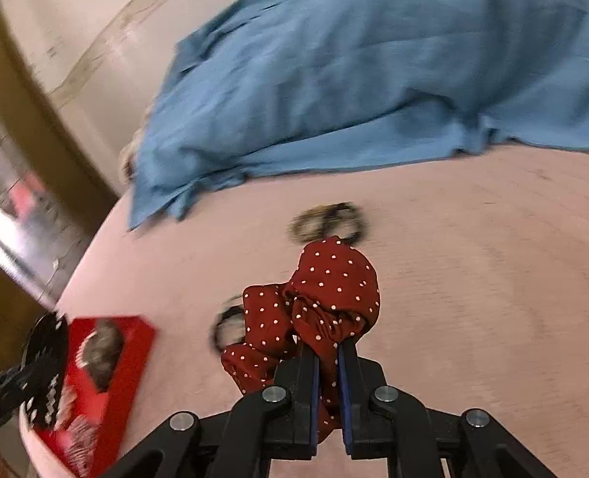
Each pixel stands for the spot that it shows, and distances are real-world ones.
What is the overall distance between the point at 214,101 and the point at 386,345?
50.4 centimetres

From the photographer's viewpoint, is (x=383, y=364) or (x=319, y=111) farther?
(x=319, y=111)

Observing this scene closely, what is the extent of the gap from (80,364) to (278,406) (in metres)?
0.47

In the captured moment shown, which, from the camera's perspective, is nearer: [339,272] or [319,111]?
[339,272]

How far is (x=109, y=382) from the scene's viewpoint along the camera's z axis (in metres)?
0.27

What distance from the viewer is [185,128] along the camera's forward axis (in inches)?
21.08

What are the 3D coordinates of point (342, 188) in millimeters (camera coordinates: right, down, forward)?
(64, -68, 389)

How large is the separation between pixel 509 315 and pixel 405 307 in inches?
3.52

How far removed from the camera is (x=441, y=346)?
7.64 inches

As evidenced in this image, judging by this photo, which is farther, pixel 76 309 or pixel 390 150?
pixel 76 309

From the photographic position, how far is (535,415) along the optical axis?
12.2cm

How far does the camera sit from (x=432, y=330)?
20.7 cm

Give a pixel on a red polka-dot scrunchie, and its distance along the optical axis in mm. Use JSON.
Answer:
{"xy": [323, 297], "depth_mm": 110}

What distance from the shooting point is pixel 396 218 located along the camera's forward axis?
1.013 feet

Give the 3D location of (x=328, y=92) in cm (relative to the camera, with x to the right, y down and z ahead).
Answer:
(4.7, -22.0, 40.3)

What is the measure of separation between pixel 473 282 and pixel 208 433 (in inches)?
9.18

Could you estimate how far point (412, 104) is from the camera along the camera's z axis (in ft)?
1.26

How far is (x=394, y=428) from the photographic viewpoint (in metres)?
0.06
